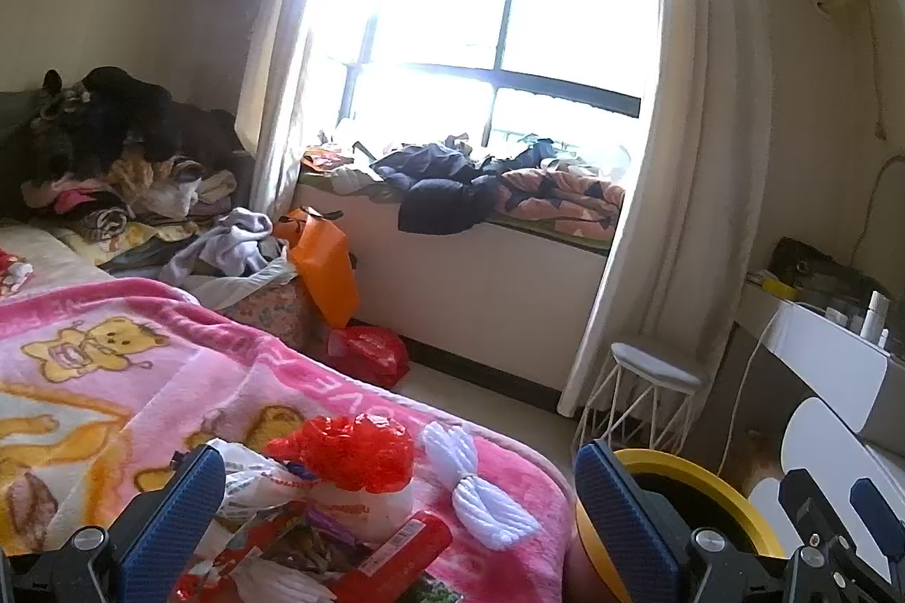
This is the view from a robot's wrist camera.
- depth reading for the red bag near (369, 354) (m): 1.59
- the orange bag near (318, 243) real-world length (m): 0.49
- the pink bear blanket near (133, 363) vs the orange bag near (318, 243) farther: orange bag
